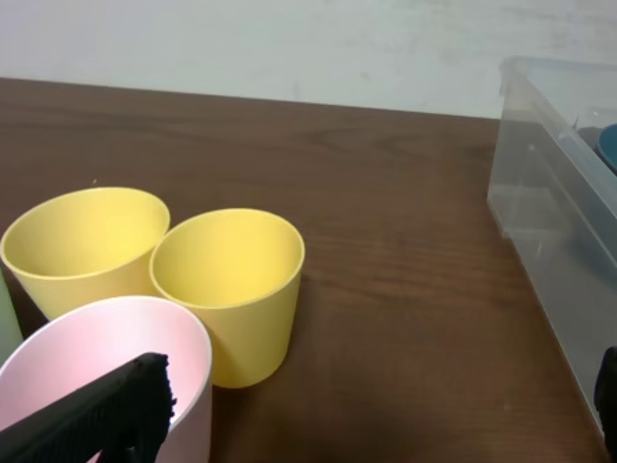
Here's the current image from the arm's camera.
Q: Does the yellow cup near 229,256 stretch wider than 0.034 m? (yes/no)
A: Yes
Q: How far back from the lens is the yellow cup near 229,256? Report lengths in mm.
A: Approximately 274 mm.
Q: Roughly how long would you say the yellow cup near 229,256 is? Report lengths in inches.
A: 3.7 in.
